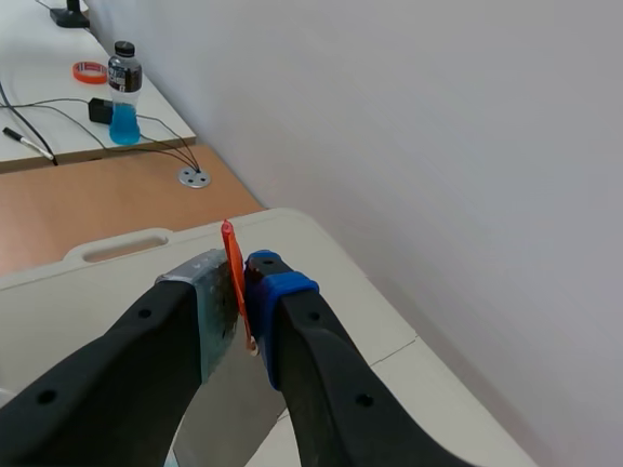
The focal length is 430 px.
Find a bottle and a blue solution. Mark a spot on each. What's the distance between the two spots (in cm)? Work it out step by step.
Bottle: at (123, 67), depth ≈ 84.4 cm
Blue solution: at (123, 130), depth ≈ 95.4 cm
Offset across the image ≈ 10.2 cm
Depth offset = 95.4 - 84.4 = 11.0 cm
Straight-line distance = √(offset across the image² + depth offset²) = √(10.2² + 11.0²) = 15.0 cm
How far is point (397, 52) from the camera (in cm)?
59.7
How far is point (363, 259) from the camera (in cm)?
76.1
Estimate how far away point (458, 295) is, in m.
0.627
